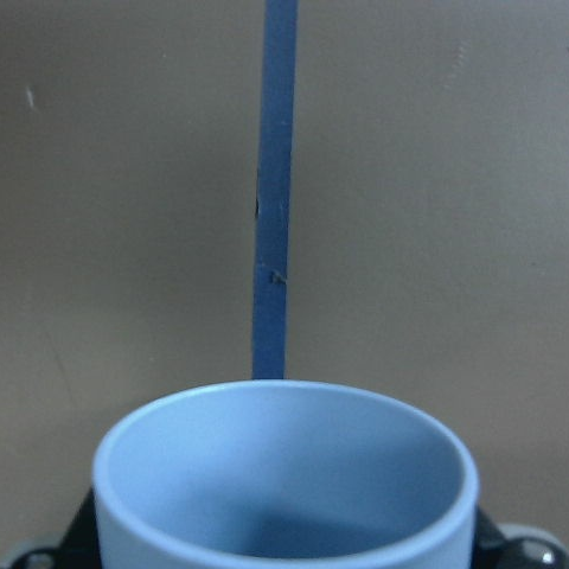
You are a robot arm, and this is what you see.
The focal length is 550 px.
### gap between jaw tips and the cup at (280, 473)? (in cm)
~2.3 cm

